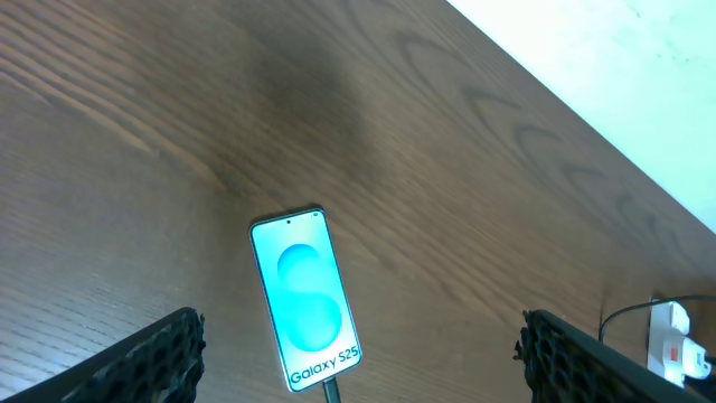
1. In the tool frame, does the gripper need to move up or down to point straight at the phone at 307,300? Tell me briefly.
Shift down.
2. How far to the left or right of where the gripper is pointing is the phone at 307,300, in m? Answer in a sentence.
The lateral shift required before the jaws line up with the phone at 307,300 is 0.047 metres left.
